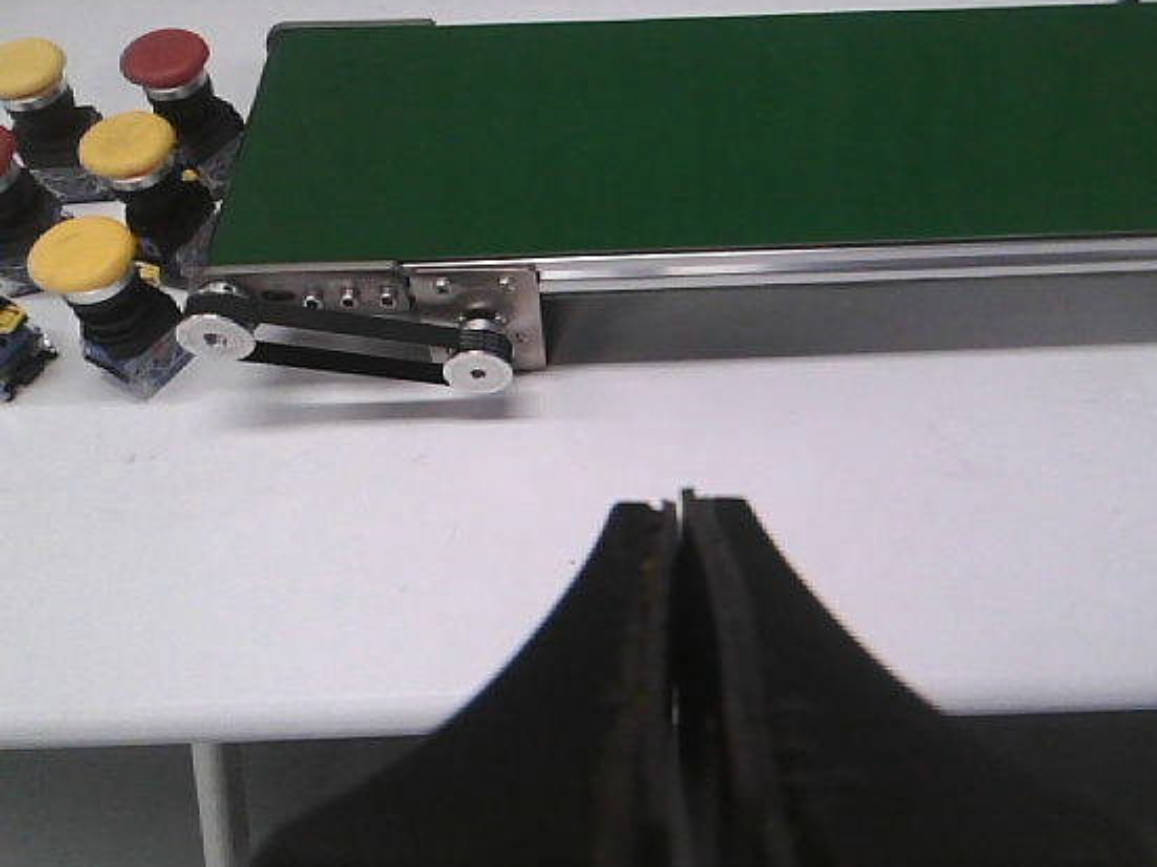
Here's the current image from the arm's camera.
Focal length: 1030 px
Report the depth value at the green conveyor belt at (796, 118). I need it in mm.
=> 450 mm
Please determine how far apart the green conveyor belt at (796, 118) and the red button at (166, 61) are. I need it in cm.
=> 28.4 cm
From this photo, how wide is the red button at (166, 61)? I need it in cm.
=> 3.8 cm
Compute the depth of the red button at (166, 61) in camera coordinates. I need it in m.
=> 0.467 m
